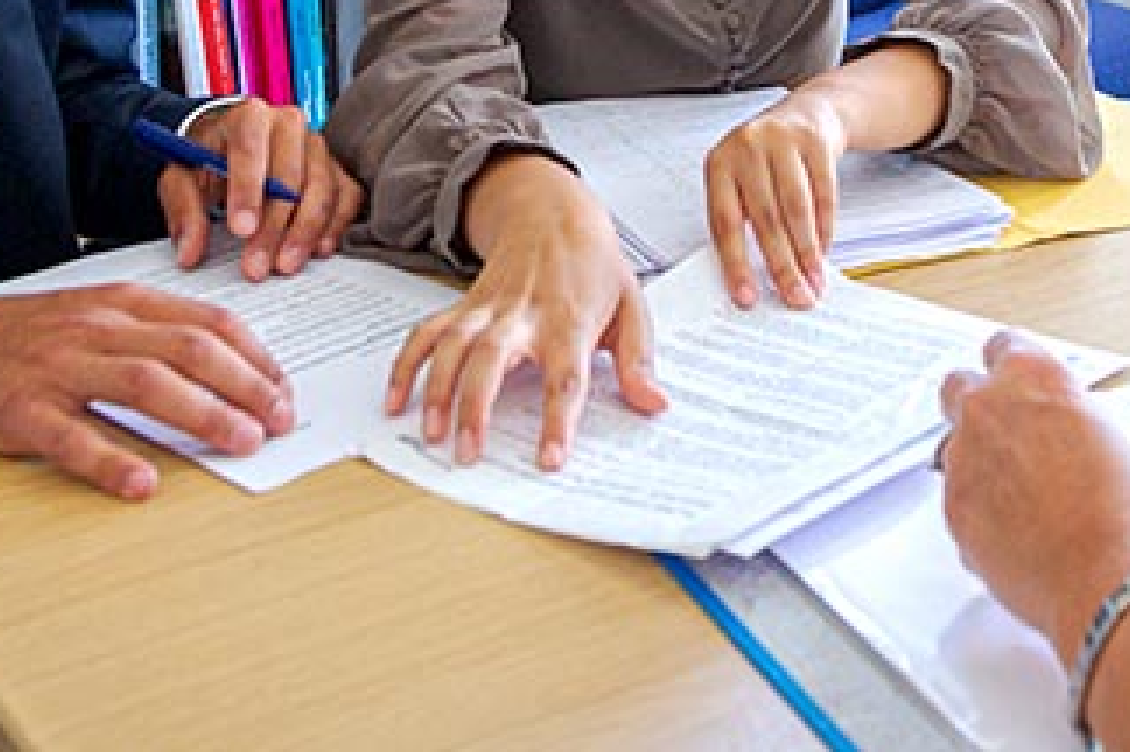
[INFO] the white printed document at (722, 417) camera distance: 111 cm
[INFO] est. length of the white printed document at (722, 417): 26 cm
